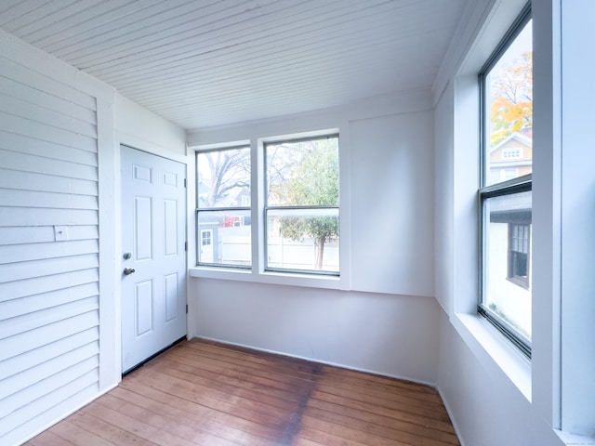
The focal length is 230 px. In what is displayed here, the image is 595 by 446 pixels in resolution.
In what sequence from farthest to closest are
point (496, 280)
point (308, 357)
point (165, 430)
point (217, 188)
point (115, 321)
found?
point (217, 188) → point (308, 357) → point (115, 321) → point (165, 430) → point (496, 280)

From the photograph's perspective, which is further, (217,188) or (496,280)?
(217,188)

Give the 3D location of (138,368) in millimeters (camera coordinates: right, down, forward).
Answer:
(-1531, 1397, 2213)

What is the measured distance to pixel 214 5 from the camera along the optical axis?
1.22 m

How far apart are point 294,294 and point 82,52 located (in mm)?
2534

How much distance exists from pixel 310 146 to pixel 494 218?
172 cm

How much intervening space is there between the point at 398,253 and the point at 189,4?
7.22 feet

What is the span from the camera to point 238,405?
1.76 metres

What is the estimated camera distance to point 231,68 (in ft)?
5.62

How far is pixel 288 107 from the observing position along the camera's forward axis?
2.25 m

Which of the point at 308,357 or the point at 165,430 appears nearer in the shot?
the point at 165,430

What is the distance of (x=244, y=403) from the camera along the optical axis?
5.82 ft

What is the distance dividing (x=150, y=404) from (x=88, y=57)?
2.59m

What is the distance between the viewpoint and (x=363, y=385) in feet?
6.46

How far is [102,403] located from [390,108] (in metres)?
3.34

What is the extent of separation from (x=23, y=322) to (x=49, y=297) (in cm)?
18

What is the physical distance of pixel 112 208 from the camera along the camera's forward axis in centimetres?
197

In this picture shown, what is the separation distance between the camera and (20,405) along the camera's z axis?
4.76ft

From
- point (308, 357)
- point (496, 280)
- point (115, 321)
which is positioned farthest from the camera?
point (308, 357)

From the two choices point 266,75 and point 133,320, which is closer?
point 266,75

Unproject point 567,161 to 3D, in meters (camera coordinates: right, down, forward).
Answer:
(0.79, -0.18, 0.68)

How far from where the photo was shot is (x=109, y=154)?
1.95 m

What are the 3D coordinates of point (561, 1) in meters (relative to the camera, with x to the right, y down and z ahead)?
(0.77, -0.65, 0.67)
